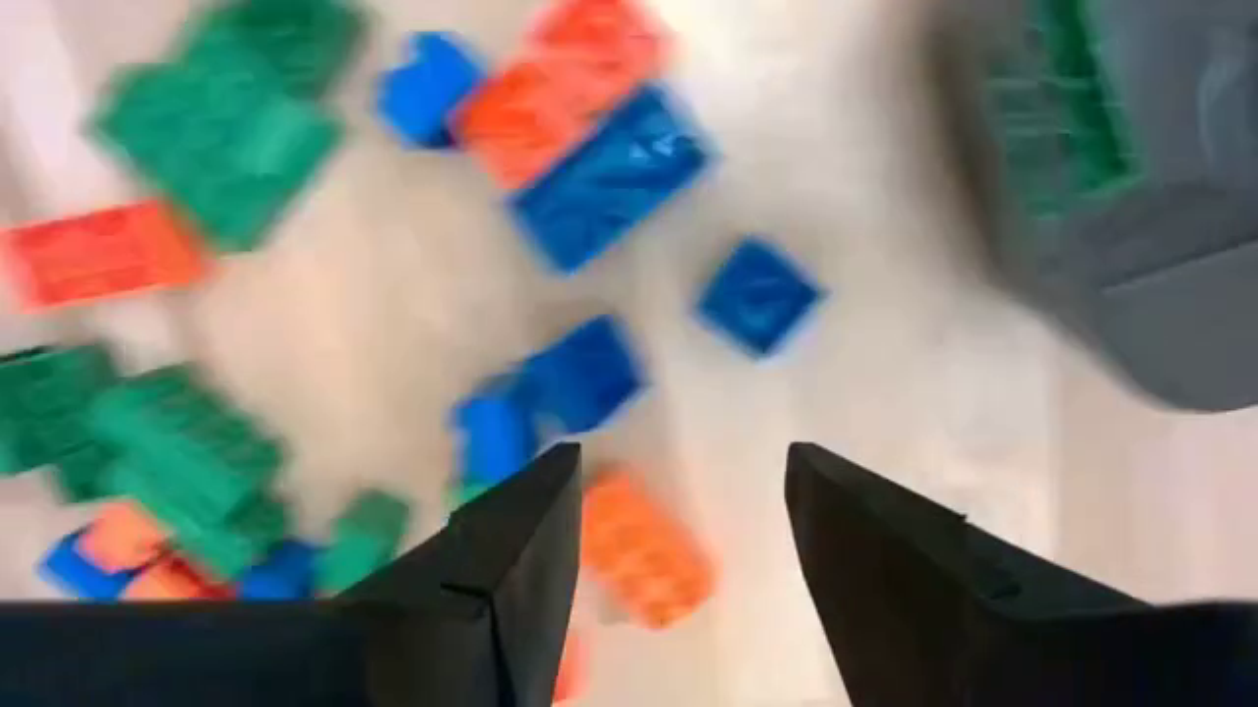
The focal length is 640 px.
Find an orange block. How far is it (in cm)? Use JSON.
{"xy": [643, 556], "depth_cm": 24.8}
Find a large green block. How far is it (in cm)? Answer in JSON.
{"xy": [160, 413], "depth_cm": 24.8}
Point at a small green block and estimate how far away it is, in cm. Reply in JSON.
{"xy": [368, 531], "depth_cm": 25.2}
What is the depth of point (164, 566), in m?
0.26
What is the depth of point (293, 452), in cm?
27.5
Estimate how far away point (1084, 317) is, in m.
0.16
